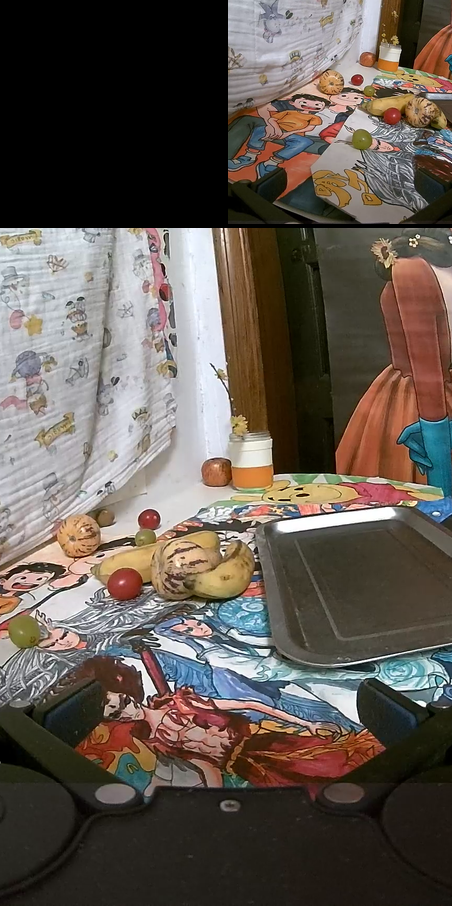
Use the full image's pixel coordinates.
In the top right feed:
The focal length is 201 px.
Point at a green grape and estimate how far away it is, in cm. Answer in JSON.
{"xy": [361, 139], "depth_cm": 24.3}
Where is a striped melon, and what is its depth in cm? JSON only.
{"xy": [419, 112], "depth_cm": 31.1}
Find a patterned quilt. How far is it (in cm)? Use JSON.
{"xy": [241, 15], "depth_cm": 19.0}
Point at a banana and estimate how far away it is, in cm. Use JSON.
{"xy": [388, 103], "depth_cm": 34.0}
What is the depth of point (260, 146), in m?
0.221
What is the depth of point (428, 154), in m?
0.244
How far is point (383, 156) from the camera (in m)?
0.238
